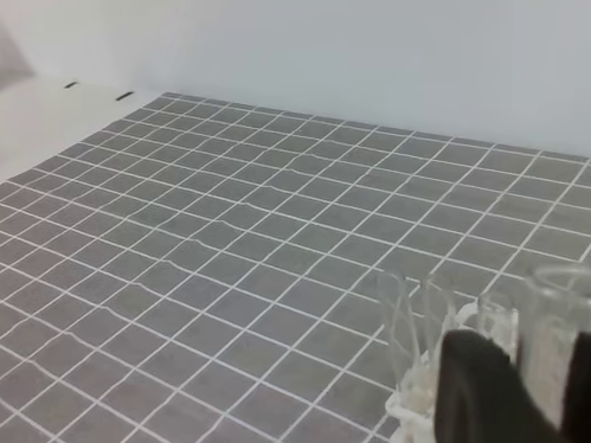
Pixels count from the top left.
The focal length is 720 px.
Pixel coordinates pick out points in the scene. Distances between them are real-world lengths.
<question>Estimate the distance that separates point <205, 331> and point <376, 371>.</question>
<answer>14.4 cm.</answer>
<question>Need the closer of point <314, 184> and point <152, 270> to the camera.</question>
<answer>Point <152, 270>.</answer>
<question>Any idea how far point <314, 184> is from point <569, 141>?</question>
<answer>25.6 cm.</answer>
<question>What distance separates point <376, 371> from the camera?</question>
<answer>51.0 cm.</answer>
<question>Please tell me the depth of point <569, 141> as seen from the camera.</question>
<answer>73.9 cm.</answer>
<question>depth check: point <205, 331> beyond point <586, 109>? (yes/no)</question>
<answer>No.</answer>
<question>Give the 3D distance separating point <586, 109> and point <152, 270>.</question>
<answer>44.0 cm.</answer>
